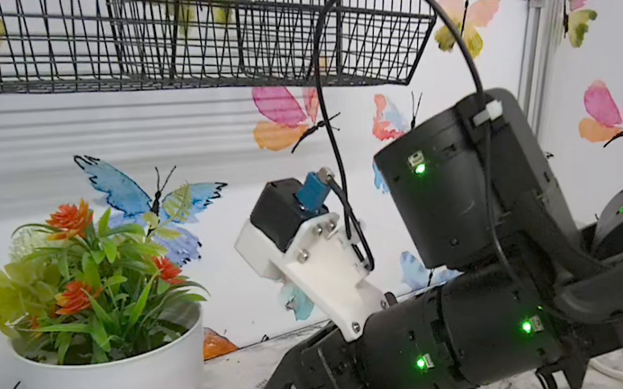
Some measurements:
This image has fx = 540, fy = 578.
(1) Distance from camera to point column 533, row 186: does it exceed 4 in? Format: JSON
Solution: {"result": true}
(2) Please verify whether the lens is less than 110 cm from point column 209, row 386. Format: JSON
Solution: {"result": true}
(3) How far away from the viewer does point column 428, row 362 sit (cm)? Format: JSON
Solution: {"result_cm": 24.7}
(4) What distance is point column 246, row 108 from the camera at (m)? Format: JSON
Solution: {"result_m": 0.605}
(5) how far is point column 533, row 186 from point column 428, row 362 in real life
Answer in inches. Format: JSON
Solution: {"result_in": 3.6}
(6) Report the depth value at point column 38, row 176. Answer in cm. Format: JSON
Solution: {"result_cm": 51.2}
